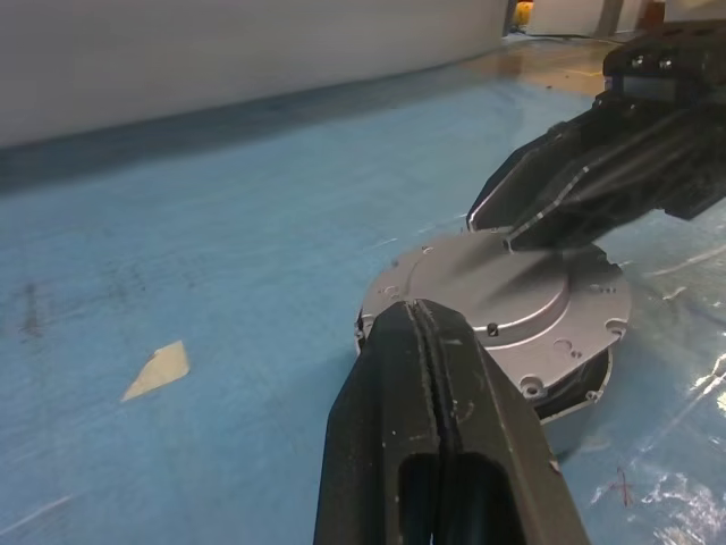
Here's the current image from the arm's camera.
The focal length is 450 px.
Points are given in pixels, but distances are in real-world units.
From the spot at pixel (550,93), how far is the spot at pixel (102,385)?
Somewhere around 60.7 centimetres.
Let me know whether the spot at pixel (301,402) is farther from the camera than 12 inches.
no
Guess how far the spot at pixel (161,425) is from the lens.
Around 17.8 centimetres.
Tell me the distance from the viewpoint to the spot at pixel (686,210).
16.1 centimetres, roughly.
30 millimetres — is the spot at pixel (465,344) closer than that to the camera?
no
